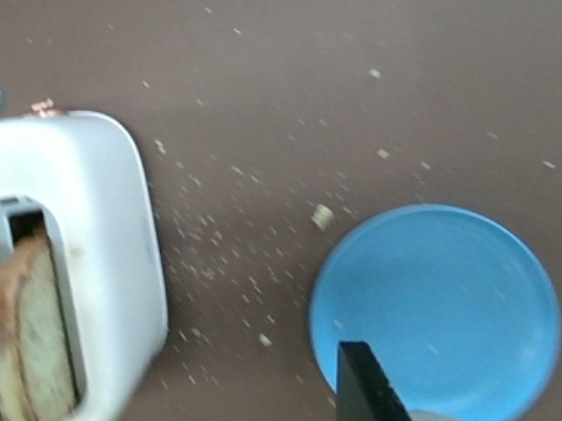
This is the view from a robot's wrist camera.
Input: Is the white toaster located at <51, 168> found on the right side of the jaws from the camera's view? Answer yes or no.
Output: No.
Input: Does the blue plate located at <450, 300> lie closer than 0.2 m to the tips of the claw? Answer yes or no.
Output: No.
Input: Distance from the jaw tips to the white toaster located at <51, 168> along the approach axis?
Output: 0.219 m.
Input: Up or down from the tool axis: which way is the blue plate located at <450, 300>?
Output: Down.
